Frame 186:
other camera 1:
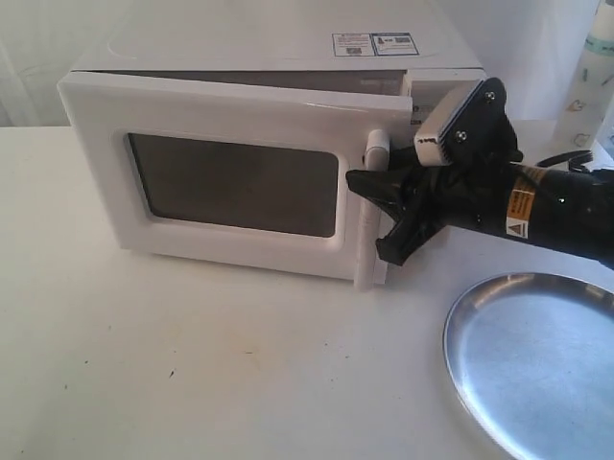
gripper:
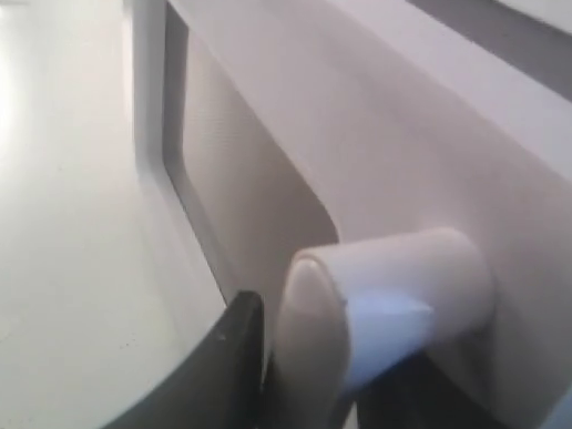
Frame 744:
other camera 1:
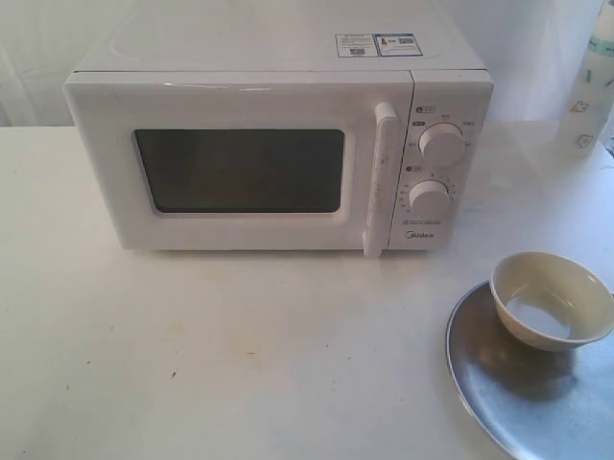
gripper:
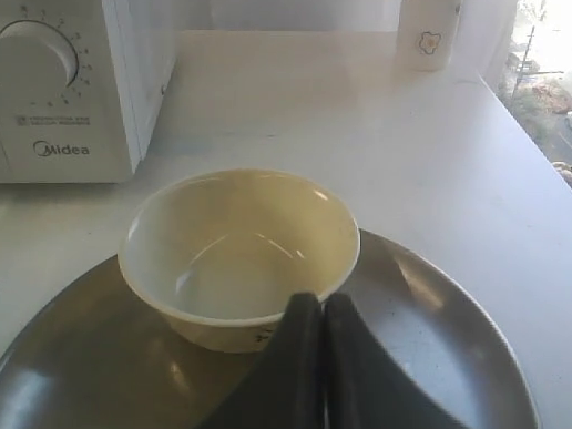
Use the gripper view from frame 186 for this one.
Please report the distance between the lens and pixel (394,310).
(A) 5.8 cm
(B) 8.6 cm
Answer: B
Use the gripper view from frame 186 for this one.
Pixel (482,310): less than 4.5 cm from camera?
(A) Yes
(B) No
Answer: B
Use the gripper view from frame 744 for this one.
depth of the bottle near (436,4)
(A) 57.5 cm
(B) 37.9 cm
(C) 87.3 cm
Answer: A
